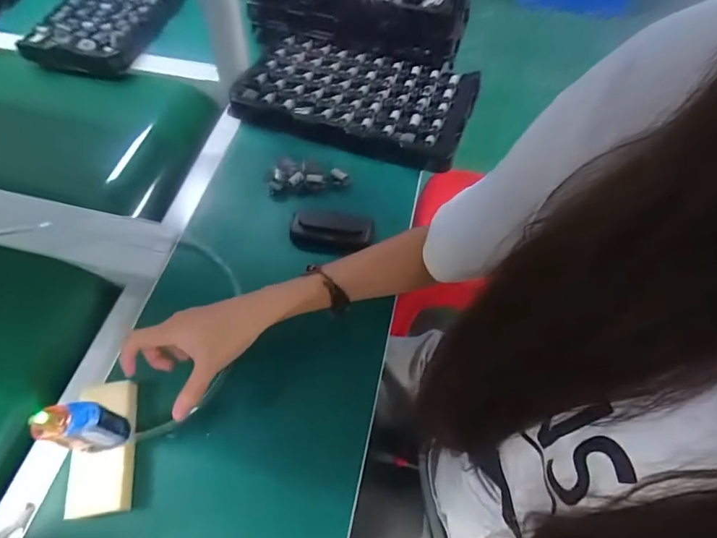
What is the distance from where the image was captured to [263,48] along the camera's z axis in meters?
0.743

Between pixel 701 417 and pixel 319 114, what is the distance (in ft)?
1.908

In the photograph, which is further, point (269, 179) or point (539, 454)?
point (269, 179)

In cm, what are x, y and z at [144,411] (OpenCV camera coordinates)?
(-22.7, 15.1, 43.3)

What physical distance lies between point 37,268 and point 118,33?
47.9cm

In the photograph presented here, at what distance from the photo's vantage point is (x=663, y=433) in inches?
8.27

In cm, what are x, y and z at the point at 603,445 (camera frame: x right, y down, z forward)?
(12.9, 9.4, 23.9)

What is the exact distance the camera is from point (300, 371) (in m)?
0.494

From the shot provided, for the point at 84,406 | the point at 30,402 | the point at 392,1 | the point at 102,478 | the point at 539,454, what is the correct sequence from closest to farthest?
the point at 539,454 < the point at 84,406 < the point at 102,478 < the point at 30,402 < the point at 392,1

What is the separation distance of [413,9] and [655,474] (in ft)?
2.284

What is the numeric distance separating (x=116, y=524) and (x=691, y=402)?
46.1cm

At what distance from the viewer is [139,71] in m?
0.719

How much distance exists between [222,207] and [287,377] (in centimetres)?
24.4

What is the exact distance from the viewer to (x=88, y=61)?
0.704m

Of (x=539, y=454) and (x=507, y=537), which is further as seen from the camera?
(x=507, y=537)

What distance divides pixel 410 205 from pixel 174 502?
46.4 cm

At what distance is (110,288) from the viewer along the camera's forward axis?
1.829ft

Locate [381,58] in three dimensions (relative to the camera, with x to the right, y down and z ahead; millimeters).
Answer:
(36, -353, 721)

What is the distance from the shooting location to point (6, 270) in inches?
20.07

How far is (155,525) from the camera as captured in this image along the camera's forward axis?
0.394 meters

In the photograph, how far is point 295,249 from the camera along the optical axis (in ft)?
1.788

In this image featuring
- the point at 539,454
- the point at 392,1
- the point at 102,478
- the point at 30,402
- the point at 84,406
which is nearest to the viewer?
the point at 539,454

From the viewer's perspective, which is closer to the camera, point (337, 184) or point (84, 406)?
point (84, 406)
